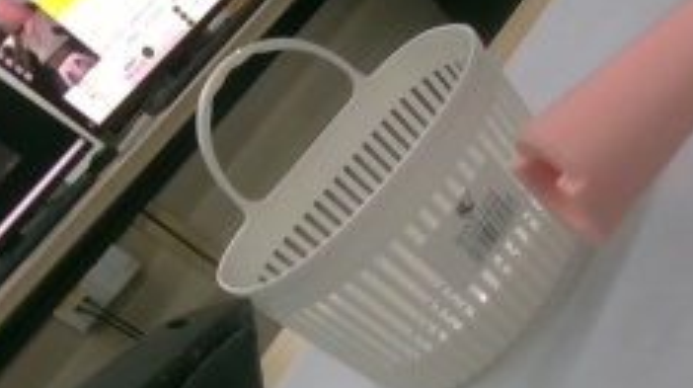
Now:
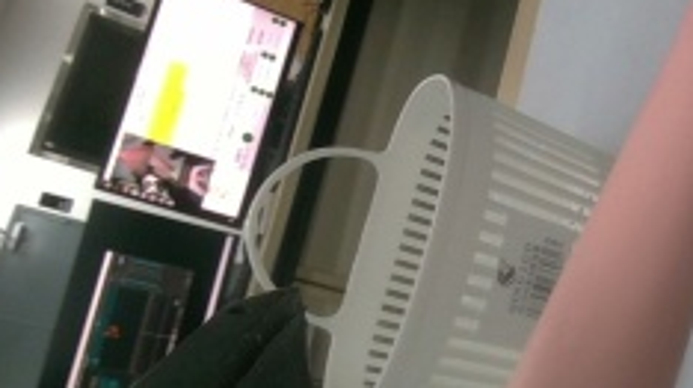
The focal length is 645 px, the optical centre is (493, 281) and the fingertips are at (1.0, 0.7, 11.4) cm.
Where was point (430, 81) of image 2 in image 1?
[446, 29]
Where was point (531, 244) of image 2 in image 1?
[494, 192]
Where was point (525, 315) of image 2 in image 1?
[465, 252]
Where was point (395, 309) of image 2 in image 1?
[325, 209]
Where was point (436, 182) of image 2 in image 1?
[418, 112]
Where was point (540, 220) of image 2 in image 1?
[507, 176]
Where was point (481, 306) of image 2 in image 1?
[434, 224]
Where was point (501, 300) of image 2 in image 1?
[452, 228]
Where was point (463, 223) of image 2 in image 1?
[446, 148]
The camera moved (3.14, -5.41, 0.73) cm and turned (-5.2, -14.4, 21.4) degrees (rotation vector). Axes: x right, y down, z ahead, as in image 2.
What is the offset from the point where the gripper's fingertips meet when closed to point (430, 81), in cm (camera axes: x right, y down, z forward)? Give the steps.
Match in image 1: (446, 29)
Lens distortion: small
With the camera's turn undone = (446, 29) rotated by (5.2, 14.4, -21.4) degrees = (503, -33)
Parallax in y = -33 - 81 = -114 px
Pixels from centre = -33 - 281 = -314 px
Depth = (focal length × move down - pixels from centre × move ahead) / parallax = (645 × (-5.41) - (-314) × 0.73) / (-114) = (-3489.45 - (-229.22)) / (-114) = -3260.23 / (-114) = 28.6 cm
Right of the camera = (x - centre x) × depth / focal length = (430 - 493) × 28.6 / 645 = -2.8 cm
Down from the camera = (y - centre y) × depth / focal length = (81 - 281) × 28.6 / 645 = -8.9 cm
From the fingertips = (right, down, depth) - fingertips = (-2.8, -8.9, 28.6) - (1.0, 0.7, 11.4) = (-3.8, -9.6, 17.2) cm
Between the fingers? no
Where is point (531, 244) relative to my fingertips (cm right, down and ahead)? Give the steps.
Match in image 1: (494, 192)
Lens distortion: small
With the camera's turn undone = (494, 192) rotated by (5.2, 14.4, -21.4) degrees = (611, 105)
Parallax in y = 105 - 244 = -139 px
Pixels from centre = 105 - 281 = -176 px
Depth = (focal length × move down - pixels from centre × move ahead) / parallax = (645 × (-5.41) - (-176) × 0.73) / (-139) = (-3489.45 - (-128.48)) / (-139) = -3360.97 / (-139) = 24.2 cm
Right of the camera = (x - centre x) × depth / focal length = (531 - 493) × 24.2 / 645 = 1.4 cm
Down from the camera = (y - centre y) × depth / focal length = (244 - 281) × 24.2 / 645 = -1.4 cm
From the fingertips = (right, down, depth) - fingertips = (1.4, -1.4, 24.2) - (1.0, 0.7, 11.4) = (0.4, -2.1, 12.8) cm
Between the fingers? no
